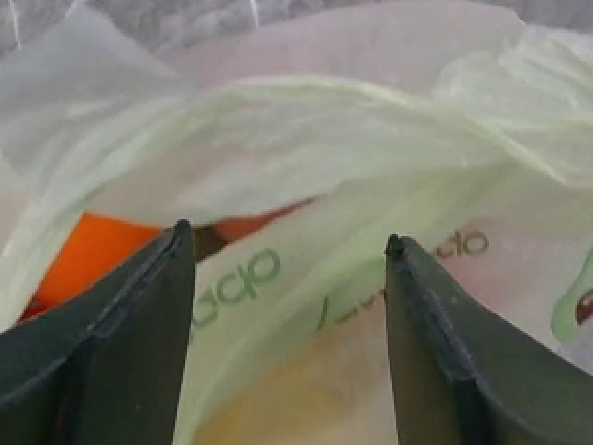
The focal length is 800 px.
**i need the depth for the surface at (92, 338)
Measure in mm. Return JSON.**
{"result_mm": 94}

**Could you estimate how far the surface at (110, 443) is from the camera (mm)? Return JSON.**
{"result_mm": 95}

**Do you think the surface at (591, 387) or the surface at (273, 328) is closer to the camera? Return JSON.**
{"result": "surface at (591, 387)"}

**What distance separates the surface at (273, 106) from the camera (mm)? Return JSON.**
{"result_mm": 153}

